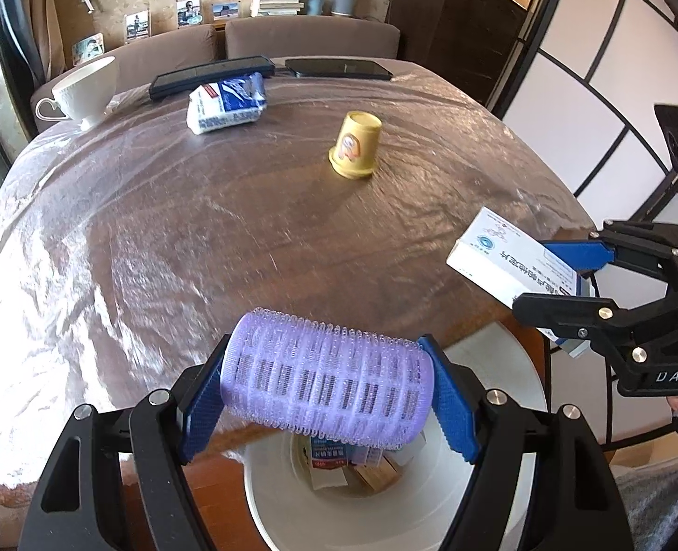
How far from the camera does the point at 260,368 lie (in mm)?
80

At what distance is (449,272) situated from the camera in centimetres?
16.9

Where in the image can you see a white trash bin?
(374, 535)

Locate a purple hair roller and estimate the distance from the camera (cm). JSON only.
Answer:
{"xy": [324, 381], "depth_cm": 8.0}

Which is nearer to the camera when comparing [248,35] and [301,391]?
[301,391]

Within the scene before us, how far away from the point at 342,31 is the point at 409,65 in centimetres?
103.0

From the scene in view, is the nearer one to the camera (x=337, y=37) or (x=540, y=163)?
(x=540, y=163)

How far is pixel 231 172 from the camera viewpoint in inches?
7.19

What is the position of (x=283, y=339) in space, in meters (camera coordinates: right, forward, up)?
(-0.017, 0.087, -0.020)

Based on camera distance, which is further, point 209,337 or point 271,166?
point 271,166

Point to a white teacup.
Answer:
(88,89)

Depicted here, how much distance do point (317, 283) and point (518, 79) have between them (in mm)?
1178

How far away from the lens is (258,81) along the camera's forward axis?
0.681ft

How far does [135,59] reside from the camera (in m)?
0.691

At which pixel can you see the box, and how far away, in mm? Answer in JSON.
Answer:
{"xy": [505, 254], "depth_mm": 126}

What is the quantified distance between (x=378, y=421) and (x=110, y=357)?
0.131m

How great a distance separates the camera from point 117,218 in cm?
14.7

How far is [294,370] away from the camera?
0.080m

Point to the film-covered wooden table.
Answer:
(235,226)

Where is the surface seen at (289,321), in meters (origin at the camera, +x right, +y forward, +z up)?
(-0.016, 0.095, -0.015)

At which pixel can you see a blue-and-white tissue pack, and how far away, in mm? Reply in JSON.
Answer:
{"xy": [228, 103], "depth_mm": 198}

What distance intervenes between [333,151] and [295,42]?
4.190 ft

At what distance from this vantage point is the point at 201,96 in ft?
0.635
